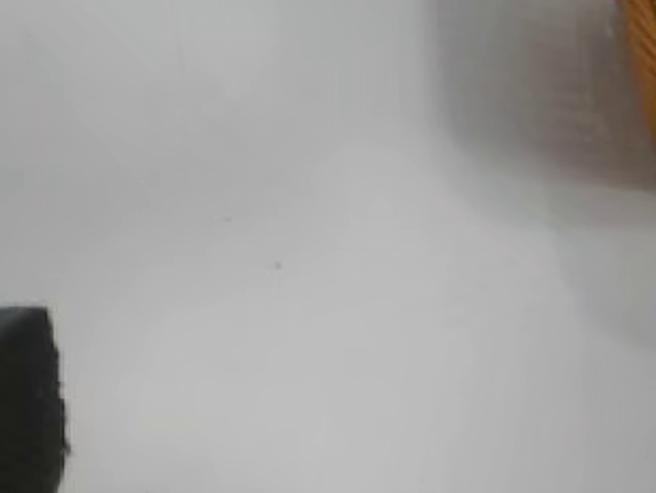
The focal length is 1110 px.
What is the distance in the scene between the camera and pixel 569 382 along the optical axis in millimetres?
410

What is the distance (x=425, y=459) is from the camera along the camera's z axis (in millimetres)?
394

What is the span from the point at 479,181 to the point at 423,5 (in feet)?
0.345

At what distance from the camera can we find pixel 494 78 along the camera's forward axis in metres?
0.491

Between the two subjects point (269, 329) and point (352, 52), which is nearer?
point (269, 329)

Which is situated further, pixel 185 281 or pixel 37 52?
pixel 37 52

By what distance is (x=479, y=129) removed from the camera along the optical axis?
474 millimetres

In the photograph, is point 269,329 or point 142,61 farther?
point 142,61

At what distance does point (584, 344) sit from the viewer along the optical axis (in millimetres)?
418

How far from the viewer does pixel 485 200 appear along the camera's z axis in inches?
17.86

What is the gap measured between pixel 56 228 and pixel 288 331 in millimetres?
101

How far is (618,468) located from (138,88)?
0.829ft

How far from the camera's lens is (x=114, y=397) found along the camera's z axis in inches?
16.03

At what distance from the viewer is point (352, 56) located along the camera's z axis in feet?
1.630

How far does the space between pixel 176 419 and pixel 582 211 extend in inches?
7.09

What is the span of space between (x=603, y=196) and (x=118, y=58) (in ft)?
0.718

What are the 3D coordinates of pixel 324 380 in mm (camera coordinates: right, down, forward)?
(-1, 48, 411)

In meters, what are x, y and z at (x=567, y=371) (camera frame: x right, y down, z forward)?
(0.089, 0.047, 0.412)

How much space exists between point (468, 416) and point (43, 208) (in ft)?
0.605

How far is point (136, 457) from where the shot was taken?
1.297 feet

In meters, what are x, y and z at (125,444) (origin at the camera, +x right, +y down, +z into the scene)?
(-0.068, 0.067, 0.398)
